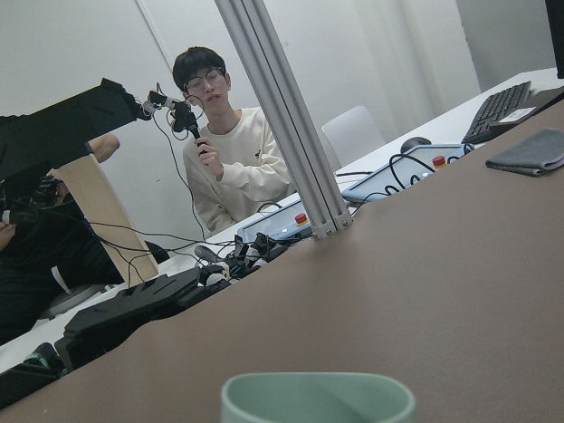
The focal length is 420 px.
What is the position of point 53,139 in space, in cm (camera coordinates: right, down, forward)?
(-61.1, -19.2, 112.8)

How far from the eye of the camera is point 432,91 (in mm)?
2621

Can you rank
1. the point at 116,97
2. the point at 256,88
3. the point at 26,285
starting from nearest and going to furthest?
the point at 256,88 < the point at 116,97 < the point at 26,285

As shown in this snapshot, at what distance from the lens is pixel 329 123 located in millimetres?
2400

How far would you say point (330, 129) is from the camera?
7.706 ft

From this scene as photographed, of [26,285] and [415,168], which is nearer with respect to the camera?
[415,168]

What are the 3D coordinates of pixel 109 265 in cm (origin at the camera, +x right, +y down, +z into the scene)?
(-64.5, 20.3, 157.0)

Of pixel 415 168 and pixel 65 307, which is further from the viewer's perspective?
pixel 65 307

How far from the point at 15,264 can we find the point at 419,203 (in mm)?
1484

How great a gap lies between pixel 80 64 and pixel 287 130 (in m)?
2.097

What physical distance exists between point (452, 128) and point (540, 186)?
855 millimetres

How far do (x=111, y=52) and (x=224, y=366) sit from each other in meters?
2.306

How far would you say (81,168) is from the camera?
1166 millimetres

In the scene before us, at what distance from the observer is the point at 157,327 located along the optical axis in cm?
65.8

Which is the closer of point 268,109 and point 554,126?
point 268,109

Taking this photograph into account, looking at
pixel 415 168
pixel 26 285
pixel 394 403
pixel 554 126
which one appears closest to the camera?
pixel 394 403

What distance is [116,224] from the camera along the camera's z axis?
120.9 centimetres

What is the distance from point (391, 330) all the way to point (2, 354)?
123.2 cm

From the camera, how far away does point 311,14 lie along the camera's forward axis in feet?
8.695

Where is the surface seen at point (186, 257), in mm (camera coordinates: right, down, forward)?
(-293, 142, 1296)

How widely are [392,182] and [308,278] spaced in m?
0.528

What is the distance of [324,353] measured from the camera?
446 millimetres

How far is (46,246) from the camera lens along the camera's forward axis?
155.5 cm
